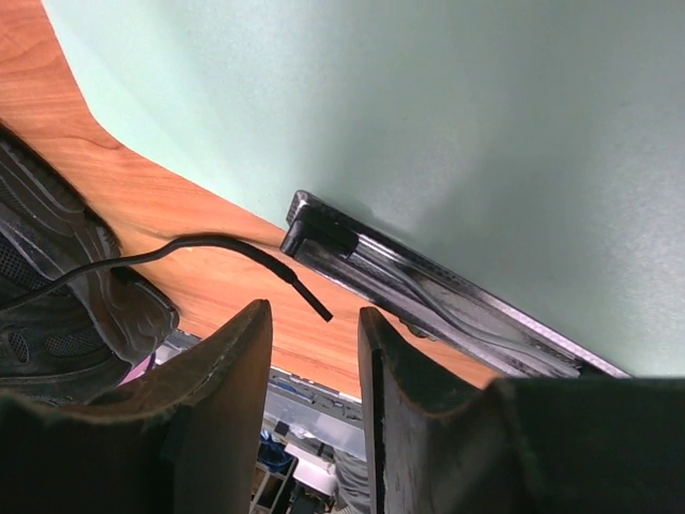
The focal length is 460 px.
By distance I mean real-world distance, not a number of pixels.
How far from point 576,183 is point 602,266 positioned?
0.073 feet

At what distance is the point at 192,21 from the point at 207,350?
6.4cm

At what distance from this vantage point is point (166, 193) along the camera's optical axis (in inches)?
5.95

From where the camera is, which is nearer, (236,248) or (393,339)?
(393,339)

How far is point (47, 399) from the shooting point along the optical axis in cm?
26.0

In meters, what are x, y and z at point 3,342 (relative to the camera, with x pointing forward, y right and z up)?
(0.215, -0.162, -0.041)

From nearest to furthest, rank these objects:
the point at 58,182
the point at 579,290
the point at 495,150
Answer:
the point at 495,150 < the point at 579,290 < the point at 58,182

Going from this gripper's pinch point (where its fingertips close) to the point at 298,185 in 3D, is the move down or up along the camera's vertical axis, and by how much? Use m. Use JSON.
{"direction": "up", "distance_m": 0.034}

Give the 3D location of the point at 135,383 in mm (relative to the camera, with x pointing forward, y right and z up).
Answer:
(83, -38, -23)

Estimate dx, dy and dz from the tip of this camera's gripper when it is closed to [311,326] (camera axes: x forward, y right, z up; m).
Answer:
(0.066, -0.005, -0.015)

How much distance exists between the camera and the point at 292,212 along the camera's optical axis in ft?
0.37

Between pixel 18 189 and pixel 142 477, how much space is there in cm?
16.3

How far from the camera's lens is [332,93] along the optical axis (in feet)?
0.25

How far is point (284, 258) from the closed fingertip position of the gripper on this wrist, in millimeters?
21

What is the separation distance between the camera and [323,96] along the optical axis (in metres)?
0.08

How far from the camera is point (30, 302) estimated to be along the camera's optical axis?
0.21 m

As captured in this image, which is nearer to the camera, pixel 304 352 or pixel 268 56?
pixel 268 56

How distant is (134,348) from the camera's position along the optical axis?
0.976ft

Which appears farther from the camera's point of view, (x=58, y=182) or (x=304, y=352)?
(x=304, y=352)

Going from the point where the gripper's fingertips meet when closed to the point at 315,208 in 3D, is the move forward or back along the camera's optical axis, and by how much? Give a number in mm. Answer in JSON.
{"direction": "back", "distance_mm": 40}

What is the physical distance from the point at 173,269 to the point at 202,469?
0.597 ft

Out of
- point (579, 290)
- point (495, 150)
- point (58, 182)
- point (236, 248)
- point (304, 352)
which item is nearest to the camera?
point (495, 150)

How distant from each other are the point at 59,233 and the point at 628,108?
21.0 cm

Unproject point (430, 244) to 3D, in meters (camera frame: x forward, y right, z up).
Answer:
(0.103, 0.020, 0.003)

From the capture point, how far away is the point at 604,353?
109mm

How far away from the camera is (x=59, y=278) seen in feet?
0.68

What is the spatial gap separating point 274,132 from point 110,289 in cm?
20.5
